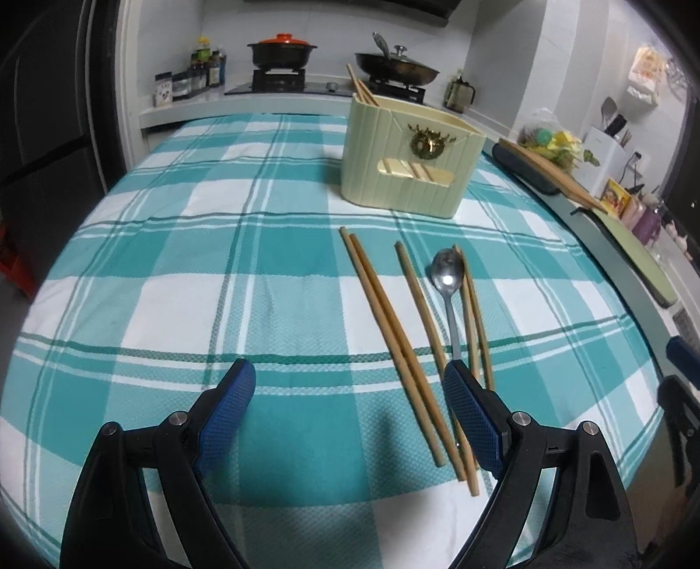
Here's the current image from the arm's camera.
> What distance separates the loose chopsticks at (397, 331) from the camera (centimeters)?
about 19.4 centimeters
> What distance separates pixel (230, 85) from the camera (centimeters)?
about 80.7 centimeters
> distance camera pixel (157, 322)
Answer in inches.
about 6.6 inches
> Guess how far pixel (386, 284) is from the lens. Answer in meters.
about 0.231 meters
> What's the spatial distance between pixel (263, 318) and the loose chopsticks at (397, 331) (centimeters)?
about 9.9 centimeters
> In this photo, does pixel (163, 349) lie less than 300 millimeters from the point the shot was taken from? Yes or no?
yes
